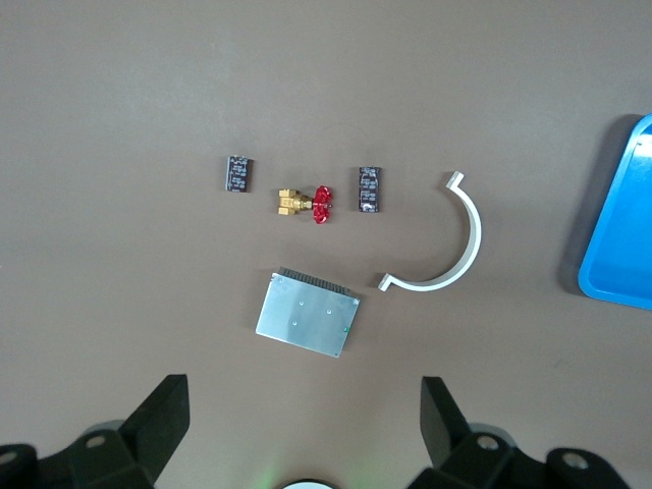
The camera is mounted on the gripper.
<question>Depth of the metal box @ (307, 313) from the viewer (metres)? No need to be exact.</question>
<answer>0.57 meters</answer>
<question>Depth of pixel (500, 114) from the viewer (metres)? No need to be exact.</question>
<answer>0.54 meters</answer>
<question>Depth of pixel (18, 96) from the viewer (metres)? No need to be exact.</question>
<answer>0.54 meters</answer>
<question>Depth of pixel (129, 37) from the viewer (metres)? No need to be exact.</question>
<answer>0.52 meters</answer>
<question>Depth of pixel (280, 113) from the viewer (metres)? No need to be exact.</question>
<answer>0.54 meters</answer>
